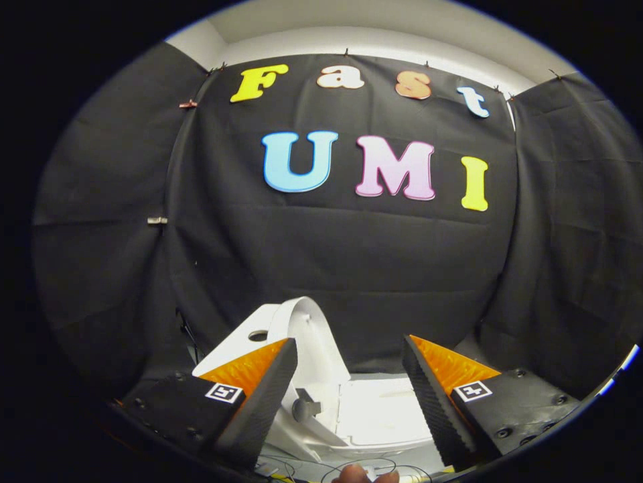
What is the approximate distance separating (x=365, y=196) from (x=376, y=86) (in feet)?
2.340

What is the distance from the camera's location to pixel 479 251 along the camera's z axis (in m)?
0.888

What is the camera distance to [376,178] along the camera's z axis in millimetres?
875

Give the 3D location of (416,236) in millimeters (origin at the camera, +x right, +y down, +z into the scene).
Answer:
(406, -28, 884)

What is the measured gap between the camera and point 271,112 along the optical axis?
0.871 metres

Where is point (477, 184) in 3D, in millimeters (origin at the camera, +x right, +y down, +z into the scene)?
(761, -339, 855)

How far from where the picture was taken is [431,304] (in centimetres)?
92.2

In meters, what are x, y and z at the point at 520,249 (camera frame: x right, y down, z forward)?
(1.045, 0.037, 0.812)

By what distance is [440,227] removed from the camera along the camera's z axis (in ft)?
2.885

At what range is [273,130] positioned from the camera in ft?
2.878

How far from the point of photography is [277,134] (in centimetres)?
87.8

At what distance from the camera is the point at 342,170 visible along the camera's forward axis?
878 millimetres

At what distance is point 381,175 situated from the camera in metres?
0.874

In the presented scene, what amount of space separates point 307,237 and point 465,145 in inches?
37.41

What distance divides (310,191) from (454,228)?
676 millimetres

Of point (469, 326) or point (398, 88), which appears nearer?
point (398, 88)

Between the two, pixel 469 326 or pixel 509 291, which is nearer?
pixel 509 291

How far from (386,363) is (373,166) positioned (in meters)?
1.155

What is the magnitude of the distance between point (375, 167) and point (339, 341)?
0.934 metres

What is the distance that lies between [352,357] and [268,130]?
1343 millimetres
